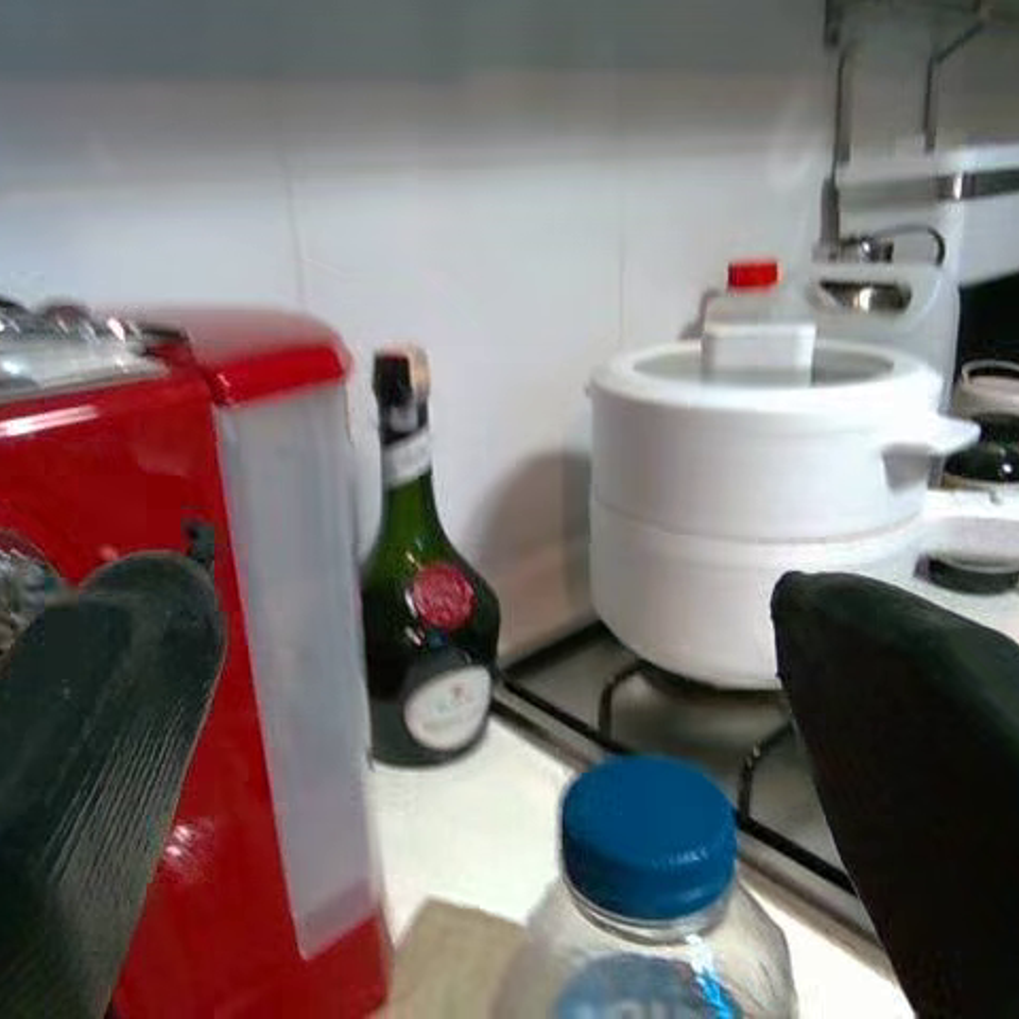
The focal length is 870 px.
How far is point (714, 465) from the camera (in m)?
0.45
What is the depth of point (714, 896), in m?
0.15
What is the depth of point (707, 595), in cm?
47.1
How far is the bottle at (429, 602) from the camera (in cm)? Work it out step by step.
True span ≈ 24.0 cm
Edge pixels: (413, 349), (440, 760)
Apparent span = √((440 − 413)² + (760 − 349)²) = 412 px
Depth = focal length × true span / apparent span = 870 × 24.0 / 412 = 50.7 cm
